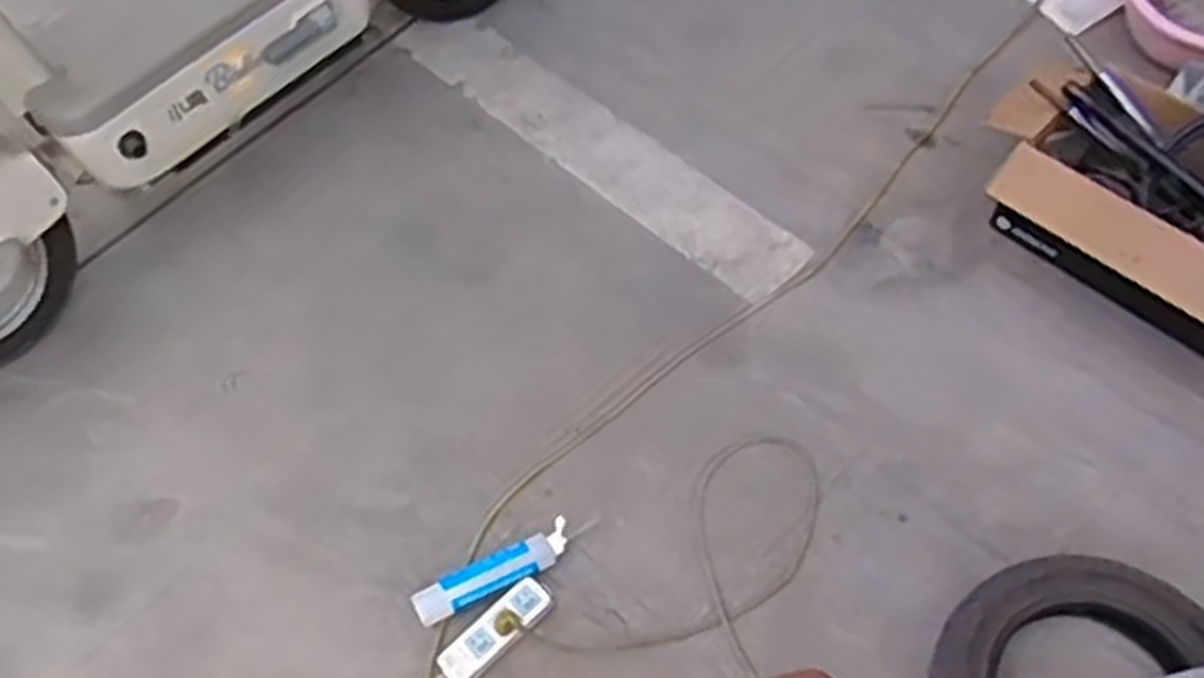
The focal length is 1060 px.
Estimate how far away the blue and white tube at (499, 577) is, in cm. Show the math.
Opposite edges: (415, 615), (567, 535)
Real size ≈ 23.9 cm
Size in pixels = √((567 − 415)² + (615 − 535)²) = 172 px
Distance = focal length × real size ÷ size in pixels = 1060 × 23.9 ÷ 172 = 147.3 cm
